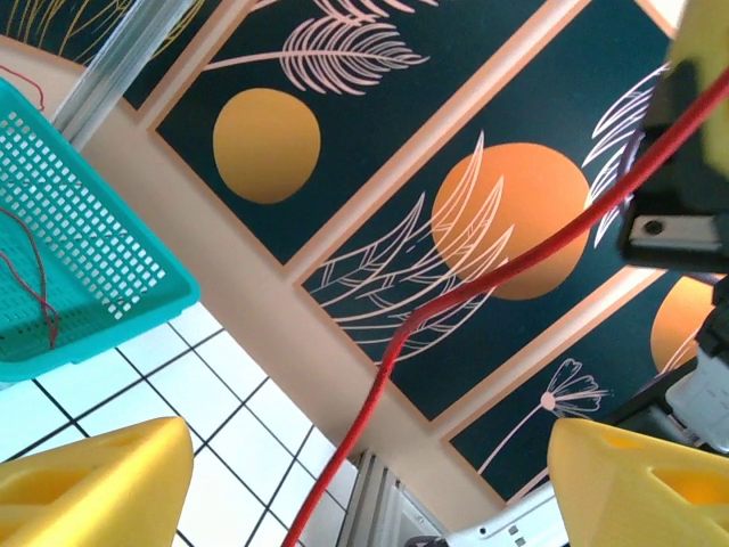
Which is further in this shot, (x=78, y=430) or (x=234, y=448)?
(x=234, y=448)

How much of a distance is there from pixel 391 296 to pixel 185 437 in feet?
2.055

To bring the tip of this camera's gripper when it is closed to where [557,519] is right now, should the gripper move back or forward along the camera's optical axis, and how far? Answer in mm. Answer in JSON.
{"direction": "forward", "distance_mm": 301}

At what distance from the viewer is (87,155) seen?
75.9cm

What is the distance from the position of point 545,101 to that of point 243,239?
0.499 m

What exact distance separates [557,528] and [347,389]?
40.8cm

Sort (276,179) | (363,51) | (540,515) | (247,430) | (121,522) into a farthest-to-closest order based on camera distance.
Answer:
(276,179) > (363,51) > (247,430) > (540,515) > (121,522)

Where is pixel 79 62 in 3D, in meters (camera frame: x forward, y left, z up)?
(0.672, 0.427, 0.322)

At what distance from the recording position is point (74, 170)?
501 millimetres

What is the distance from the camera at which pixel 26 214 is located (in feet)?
1.650

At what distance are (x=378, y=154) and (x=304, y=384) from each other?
39.4 cm

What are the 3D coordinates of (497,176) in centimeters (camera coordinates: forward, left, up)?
(65.3, -19.6, 14.5)

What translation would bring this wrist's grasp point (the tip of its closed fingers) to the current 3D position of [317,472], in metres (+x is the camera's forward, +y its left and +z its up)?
(0.516, 0.063, -0.232)

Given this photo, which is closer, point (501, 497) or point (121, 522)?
point (121, 522)

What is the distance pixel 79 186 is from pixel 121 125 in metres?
0.292

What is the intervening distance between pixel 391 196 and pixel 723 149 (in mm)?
594

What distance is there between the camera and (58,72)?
65.8 centimetres

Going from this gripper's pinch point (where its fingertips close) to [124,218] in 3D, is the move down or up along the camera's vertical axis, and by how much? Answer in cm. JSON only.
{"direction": "up", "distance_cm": 9.9}

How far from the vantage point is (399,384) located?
2.409ft

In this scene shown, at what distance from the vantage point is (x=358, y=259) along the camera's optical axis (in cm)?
71.3

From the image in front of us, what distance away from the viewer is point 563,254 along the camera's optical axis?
0.655m

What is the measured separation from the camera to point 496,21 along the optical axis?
2.020 ft

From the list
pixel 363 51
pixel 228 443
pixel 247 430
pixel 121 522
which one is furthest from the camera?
pixel 363 51

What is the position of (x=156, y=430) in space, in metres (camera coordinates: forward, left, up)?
(0.082, 0.038, -0.028)

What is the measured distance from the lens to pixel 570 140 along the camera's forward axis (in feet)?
2.052

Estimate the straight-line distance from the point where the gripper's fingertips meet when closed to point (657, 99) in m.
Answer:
0.144

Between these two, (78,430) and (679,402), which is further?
(78,430)
